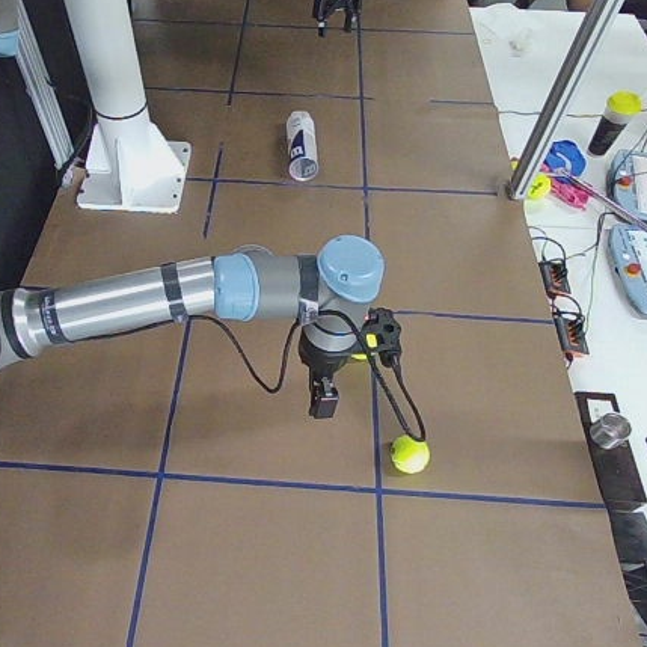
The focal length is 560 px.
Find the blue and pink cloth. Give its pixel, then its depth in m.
(567, 156), 1.676 m
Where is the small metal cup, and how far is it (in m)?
(608, 432), 1.074 m
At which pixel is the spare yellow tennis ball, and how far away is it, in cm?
(539, 187), 155.3 cm
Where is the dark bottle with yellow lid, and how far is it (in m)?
(620, 106), 1.557 m
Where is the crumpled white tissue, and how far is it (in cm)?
(510, 30), 210.3 cm
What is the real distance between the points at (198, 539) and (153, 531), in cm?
8.0
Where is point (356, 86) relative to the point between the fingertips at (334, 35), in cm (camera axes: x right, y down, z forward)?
10.0, 3.1, 25.0
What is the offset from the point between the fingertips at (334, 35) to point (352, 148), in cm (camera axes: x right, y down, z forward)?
6.1, 27.3, 8.5
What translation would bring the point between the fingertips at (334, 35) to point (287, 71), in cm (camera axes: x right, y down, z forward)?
-11.2, -3.9, 30.2
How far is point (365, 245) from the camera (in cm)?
63.3
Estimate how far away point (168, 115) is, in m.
1.638
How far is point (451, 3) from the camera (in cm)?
204.4
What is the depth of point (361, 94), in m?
1.702
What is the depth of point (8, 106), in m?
1.322
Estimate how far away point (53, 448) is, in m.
1.053
